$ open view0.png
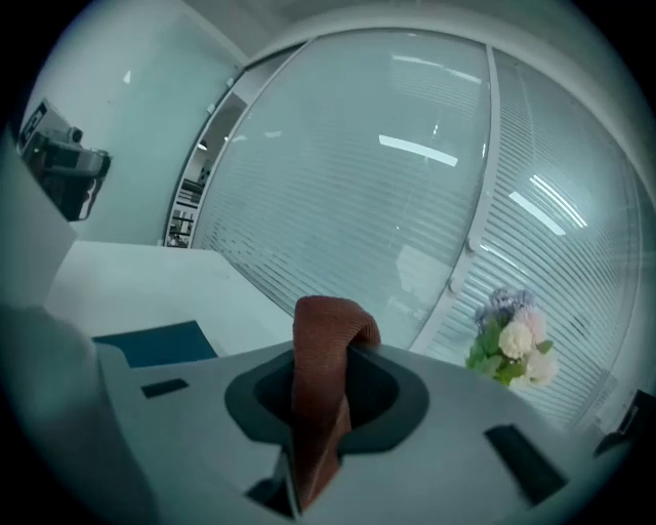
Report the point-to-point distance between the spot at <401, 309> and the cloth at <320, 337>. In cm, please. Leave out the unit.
34
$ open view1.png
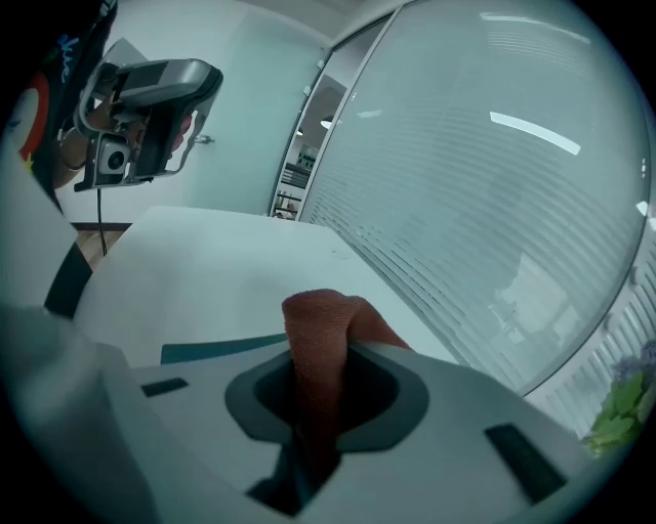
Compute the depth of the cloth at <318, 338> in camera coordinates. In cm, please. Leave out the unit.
7
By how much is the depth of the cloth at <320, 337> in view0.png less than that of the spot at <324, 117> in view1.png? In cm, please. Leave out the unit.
273
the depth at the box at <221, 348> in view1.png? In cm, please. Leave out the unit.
9
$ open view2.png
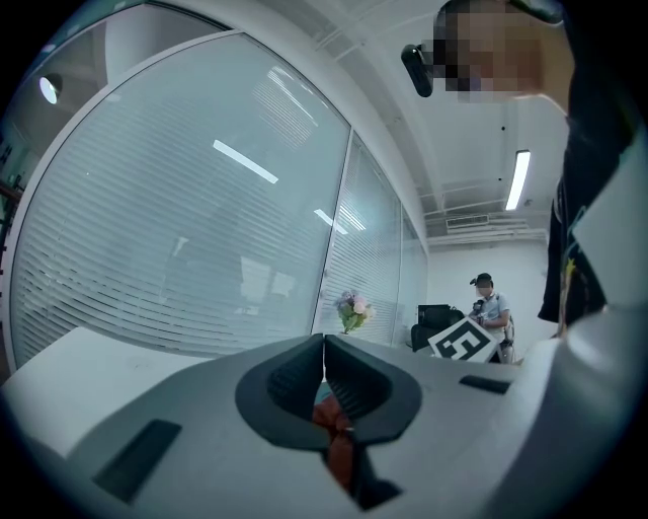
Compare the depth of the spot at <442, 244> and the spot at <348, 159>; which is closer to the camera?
spot at <348, 159>
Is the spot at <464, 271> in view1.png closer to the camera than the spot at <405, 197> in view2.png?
Yep
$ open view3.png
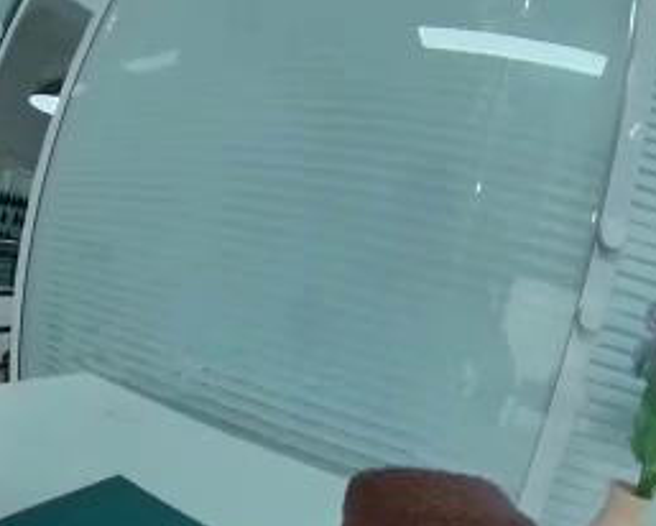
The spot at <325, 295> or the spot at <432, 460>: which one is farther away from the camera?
spot at <325, 295>
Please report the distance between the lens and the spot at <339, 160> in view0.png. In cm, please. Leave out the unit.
42
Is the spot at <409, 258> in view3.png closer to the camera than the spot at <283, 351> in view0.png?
Nope
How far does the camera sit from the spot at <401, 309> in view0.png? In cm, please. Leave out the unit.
35
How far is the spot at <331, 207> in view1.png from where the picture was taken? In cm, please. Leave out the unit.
66
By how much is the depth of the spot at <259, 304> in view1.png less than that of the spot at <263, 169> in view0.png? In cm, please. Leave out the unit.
32
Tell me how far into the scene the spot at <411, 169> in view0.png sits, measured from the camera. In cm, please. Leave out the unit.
34
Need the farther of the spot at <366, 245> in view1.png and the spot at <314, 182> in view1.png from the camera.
spot at <314, 182> in view1.png
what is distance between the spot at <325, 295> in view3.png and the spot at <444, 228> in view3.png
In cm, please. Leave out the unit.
18
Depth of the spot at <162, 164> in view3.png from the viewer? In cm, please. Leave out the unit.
71
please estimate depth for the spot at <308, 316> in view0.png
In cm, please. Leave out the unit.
8
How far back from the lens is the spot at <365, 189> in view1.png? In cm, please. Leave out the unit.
51
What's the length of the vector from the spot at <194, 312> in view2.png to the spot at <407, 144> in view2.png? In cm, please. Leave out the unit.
317
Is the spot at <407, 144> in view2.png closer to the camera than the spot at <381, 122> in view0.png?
Nope
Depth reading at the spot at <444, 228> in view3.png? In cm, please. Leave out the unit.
48
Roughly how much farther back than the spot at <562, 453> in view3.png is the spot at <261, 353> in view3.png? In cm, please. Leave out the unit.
20
